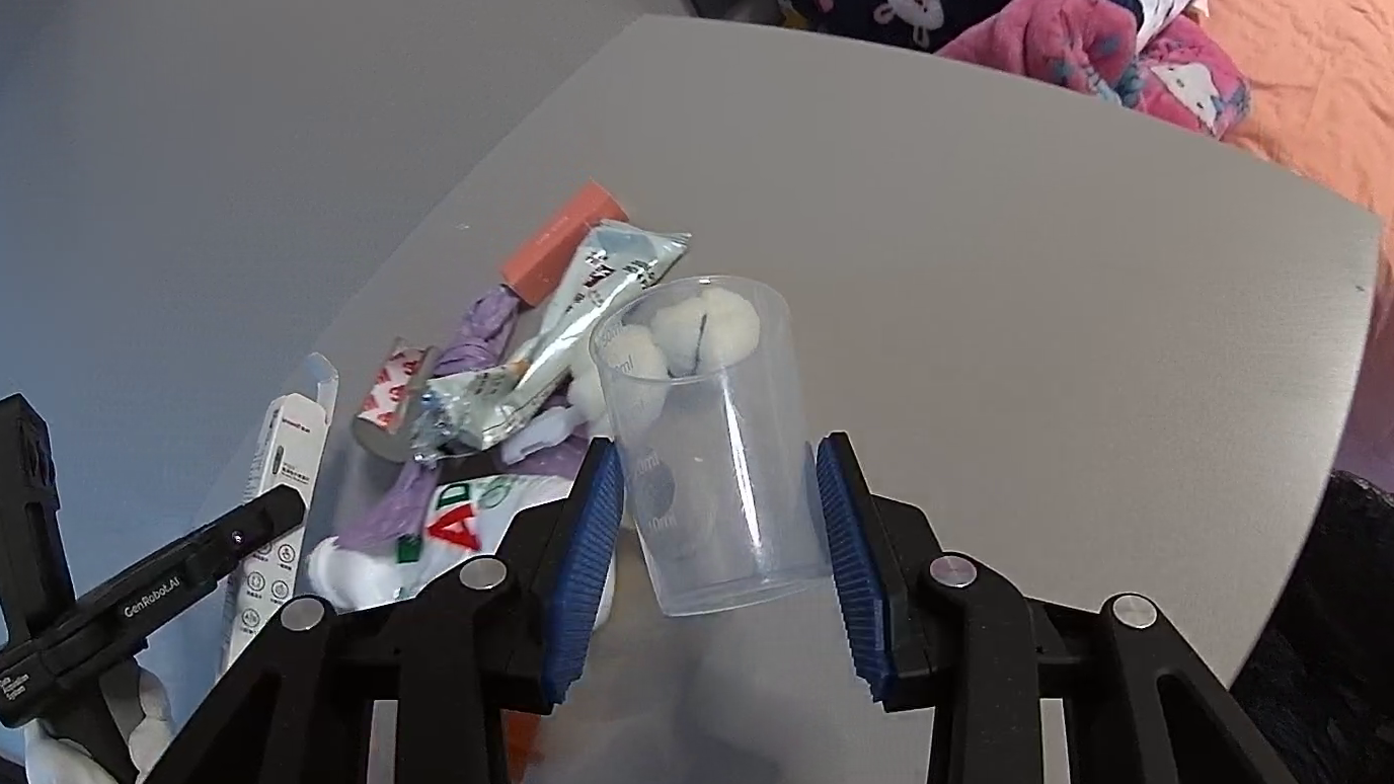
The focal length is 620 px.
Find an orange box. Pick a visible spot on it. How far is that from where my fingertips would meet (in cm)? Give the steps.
Where the fingertips would meet: at (726, 472), depth ≈ 12.9 cm
Orange box: at (562, 237), depth ≈ 28.8 cm
Forward = object depth - fingertip depth = 28.8 - 12.9 = 15.9 cm
Right of the fingertips ≈ -7.6 cm
Down from the fingertips ≈ -6.6 cm
Distance = √(forward² + right² + down²) = √(15.9² + (-7.6)² + (-6.6)²) = 18.8 cm
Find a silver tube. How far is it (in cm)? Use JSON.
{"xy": [568, 317], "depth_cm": 24.6}
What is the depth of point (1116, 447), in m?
0.151
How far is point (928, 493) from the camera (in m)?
0.171
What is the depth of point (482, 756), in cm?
4.6
